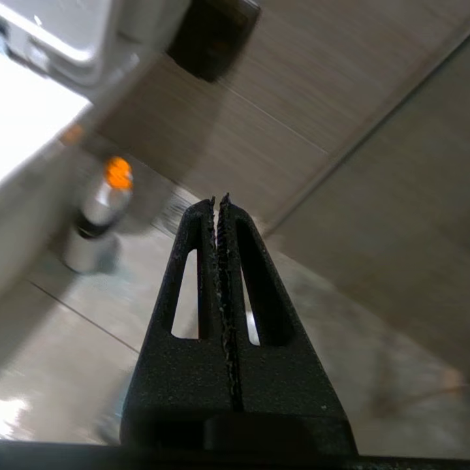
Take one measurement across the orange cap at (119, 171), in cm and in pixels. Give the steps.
Actual span ≈ 4.4 cm
Edges: (119, 156), (119, 188)
Span in pixels = 188 - 156 = 32 px
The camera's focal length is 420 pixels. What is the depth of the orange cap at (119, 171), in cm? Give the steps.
Distance = focal length · actual span / span in pixels = 420 · 4.4 / 32 = 57.8 cm
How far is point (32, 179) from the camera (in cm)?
39.4
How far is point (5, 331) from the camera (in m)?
0.666
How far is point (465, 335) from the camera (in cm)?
85.0
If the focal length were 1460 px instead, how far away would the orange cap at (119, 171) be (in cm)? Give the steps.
Distance = focal length · actual span / span in pixels = 1460 · 4.4 / 32 = 200.8 cm
